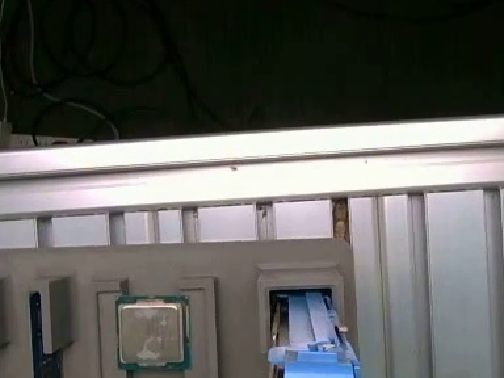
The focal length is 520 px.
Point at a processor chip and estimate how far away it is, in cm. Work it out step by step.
Location: (150, 322)
Endpoints: (118, 333), (187, 333)
Span in the image = 187 - 118 = 69 px
Real span: about 3.5 cm
Depth = focal length * real span / span in the image = 520 * 3.5 / 69 = 26.4 cm
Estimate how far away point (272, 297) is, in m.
0.241
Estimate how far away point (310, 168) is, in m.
0.276
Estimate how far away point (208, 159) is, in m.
0.276
